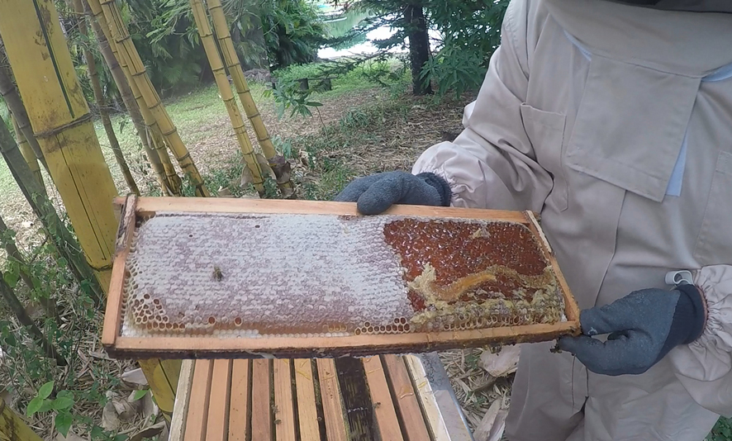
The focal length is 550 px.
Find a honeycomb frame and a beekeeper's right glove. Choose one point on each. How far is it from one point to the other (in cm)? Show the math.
Honeycomb frame: pixel (330, 338), depth ≈ 53.3 cm
Beekeeper's right glove: pixel (396, 191), depth ≈ 61.4 cm
Gap in the image plane ≈ 16.3 cm
Depth gap = 61.4 − 53.3 = 8.1 cm
Total distance = √(gap in the image plane² + depth gap²) = √(16.3² + 8.1²) = 18.2 cm
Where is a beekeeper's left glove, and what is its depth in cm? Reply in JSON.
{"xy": [638, 329], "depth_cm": 54.3}
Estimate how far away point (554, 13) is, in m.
0.565
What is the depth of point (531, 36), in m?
0.608
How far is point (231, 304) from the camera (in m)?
0.540
